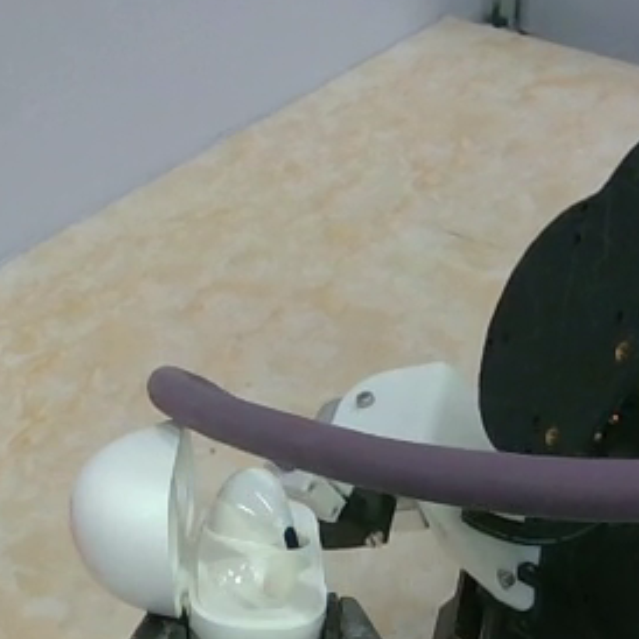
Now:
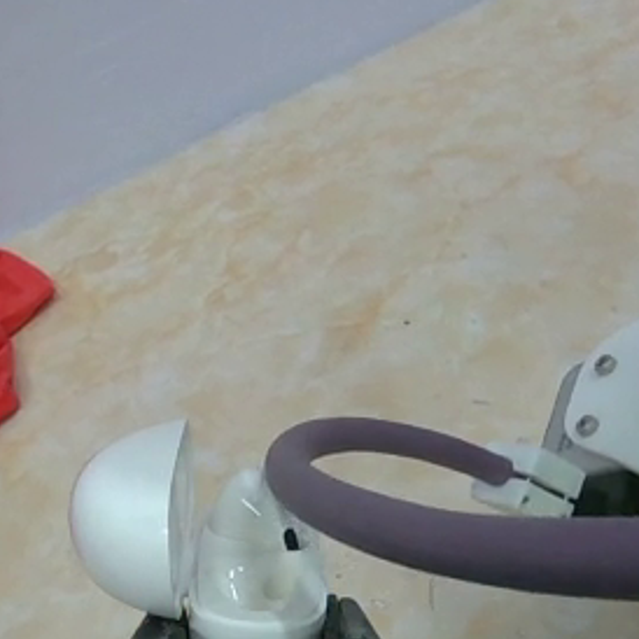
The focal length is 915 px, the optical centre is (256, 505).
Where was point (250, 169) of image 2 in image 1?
[26, 311]
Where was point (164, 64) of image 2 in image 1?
out of view
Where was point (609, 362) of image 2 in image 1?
moved
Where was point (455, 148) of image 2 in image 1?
[220, 283]
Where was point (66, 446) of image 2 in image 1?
out of view
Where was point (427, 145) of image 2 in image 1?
[193, 282]
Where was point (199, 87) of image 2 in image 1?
out of view
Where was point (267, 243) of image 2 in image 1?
[60, 384]
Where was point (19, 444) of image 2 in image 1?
out of view
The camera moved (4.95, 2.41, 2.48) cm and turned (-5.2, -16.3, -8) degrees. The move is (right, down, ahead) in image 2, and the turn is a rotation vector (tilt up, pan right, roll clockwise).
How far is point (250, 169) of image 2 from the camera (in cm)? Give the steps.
Match in image 1: (26, 311)
Lens distortion: small
Corrected for the turn = (26, 311) rotated by (5.2, 16.3, 8) degrees = (323, 216)
Disparity in x = 323 − 250 = 73 px
Pixels from centre = 323 − 256 = 67 px
Depth = (focal length × move right − pixels from centre × move ahead) / disparity = (915 × 4.95 − 67 × 2.48) / 73 = (4529.25 − 166.16) / 73 = 4363.09 / 73 = 59.8 cm
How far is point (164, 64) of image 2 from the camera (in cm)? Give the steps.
Match in image 1: out of view, so can't triangulate
Estimated depth ≈ 61.3 cm
